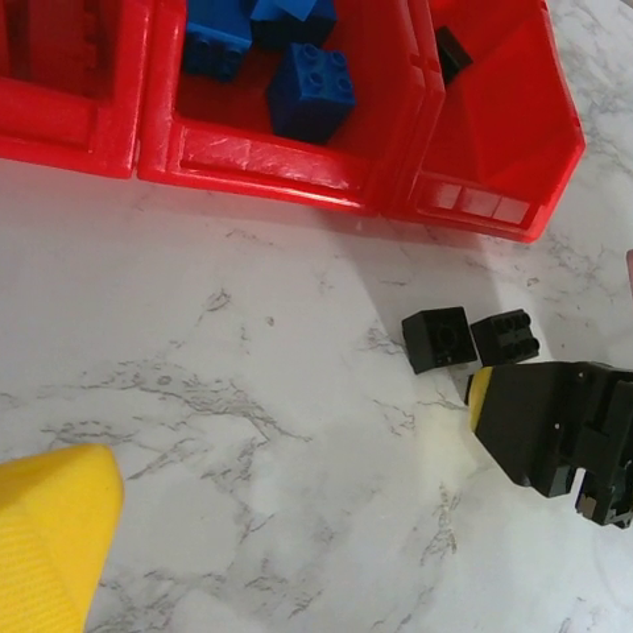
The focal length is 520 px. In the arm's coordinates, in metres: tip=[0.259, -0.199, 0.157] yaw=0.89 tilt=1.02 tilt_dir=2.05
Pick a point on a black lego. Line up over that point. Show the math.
Black lego: pixel (451, 54)
Going straight down, the gripper lands at: (185, 495)
Gap right in the image ≈ 0.122 m
Gap up in the image ≈ 0.280 m
Image right, in the arm's axes = (cos(yaw), sin(yaw)) = (cos(0.89), sin(0.89)) = (0.629, 0.777)
Image up, in the arm's axes = (-sin(yaw), cos(yaw)) = (-0.777, 0.629)
Move = gap right · image right + gap up · image up = 0.122 · (0.629, 0.777) + 0.280 · (-0.777, 0.629) = (-0.141, 0.271) m
Target = tip + move = (0.259, -0.199) + (-0.141, 0.271) = (0.118, 0.072) m
Length of the move = √((-0.141)² + 0.271²) = 0.305 m
Lined up before the move (within 0.02 m)? 0.305 ≥ 0.02, so no
